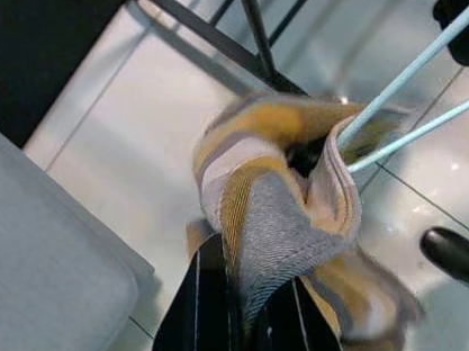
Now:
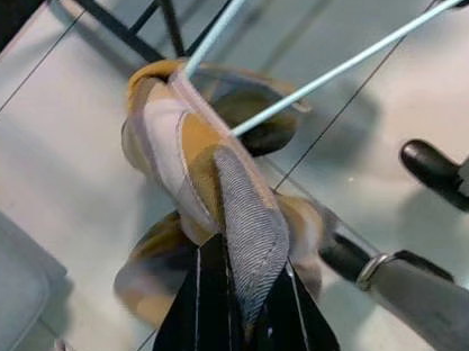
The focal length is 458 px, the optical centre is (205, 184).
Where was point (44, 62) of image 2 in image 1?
[126, 64]
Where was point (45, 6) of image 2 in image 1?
[124, 8]
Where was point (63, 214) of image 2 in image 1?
[150, 213]
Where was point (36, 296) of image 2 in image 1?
[126, 296]
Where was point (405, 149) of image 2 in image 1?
out of view
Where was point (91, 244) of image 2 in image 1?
[178, 243]
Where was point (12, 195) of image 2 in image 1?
[102, 196]
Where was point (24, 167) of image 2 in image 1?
[111, 168]
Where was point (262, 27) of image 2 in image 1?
[348, 7]
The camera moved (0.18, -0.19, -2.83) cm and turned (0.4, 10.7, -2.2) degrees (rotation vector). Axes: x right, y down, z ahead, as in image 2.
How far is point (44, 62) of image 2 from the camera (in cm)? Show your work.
In image 1: (126, 64)
Lens distortion: small
Without the rotation = (126, 64) rotated by (-0.4, -10.7, 2.2) degrees = (39, 57)
Disparity in x = 39 − 44 = -5 px, too small to triangulate
Depth ≈ 95.5 cm
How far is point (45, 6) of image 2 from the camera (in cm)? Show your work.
In image 1: (124, 8)
Lens distortion: small
Without the rotation = (124, 8) rotated by (-0.4, -10.7, 2.2) degrees = (39, -2)
Disparity in y = -2 − 6 = -8 px, too small to triangulate
Depth ≈ 95.6 cm
